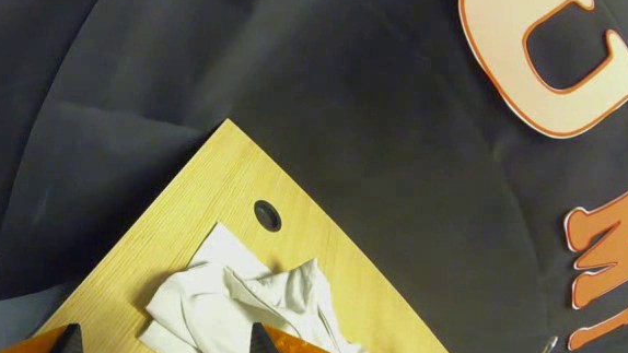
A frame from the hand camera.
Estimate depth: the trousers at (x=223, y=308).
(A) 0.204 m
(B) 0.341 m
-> B
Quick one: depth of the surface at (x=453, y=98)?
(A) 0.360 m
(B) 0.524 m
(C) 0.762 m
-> B
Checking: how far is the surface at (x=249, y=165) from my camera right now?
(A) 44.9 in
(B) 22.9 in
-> B
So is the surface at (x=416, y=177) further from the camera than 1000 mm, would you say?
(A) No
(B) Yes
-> A
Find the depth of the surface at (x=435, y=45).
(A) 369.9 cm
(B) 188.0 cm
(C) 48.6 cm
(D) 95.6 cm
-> C
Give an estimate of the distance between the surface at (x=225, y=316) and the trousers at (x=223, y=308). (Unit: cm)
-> 1.0 cm
